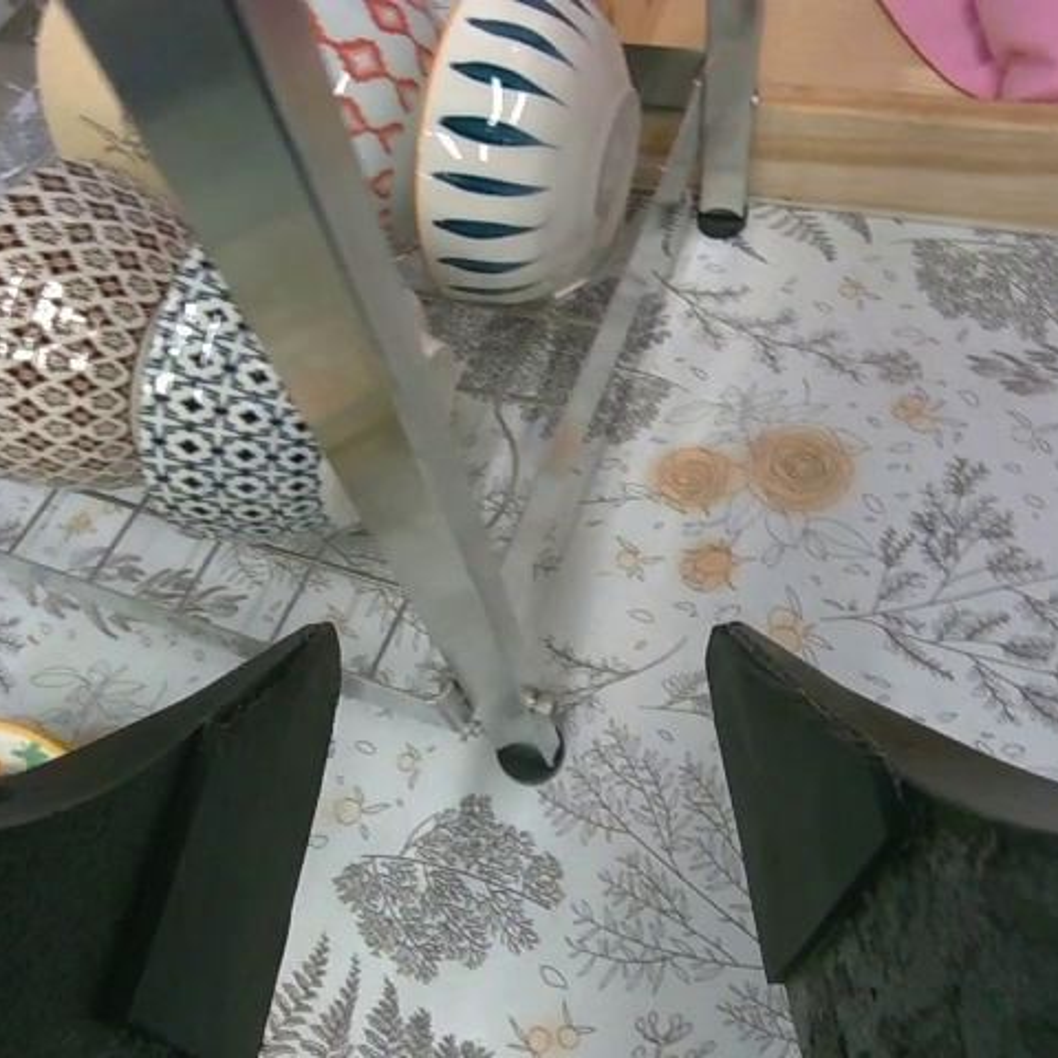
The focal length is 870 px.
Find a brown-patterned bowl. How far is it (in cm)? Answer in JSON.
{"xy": [67, 270], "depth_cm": 25.2}
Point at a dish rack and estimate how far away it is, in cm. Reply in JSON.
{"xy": [448, 567], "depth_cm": 16.3}
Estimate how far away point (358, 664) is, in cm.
32.3
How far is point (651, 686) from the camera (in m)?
0.302
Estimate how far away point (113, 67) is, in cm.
7.8
